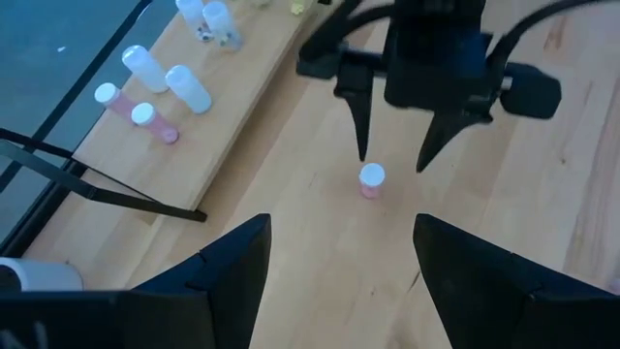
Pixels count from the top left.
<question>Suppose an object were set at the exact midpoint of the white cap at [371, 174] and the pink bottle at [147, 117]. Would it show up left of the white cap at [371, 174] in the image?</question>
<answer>Yes.</answer>
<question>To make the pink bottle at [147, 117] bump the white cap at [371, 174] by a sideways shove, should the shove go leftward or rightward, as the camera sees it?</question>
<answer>Rightward.</answer>
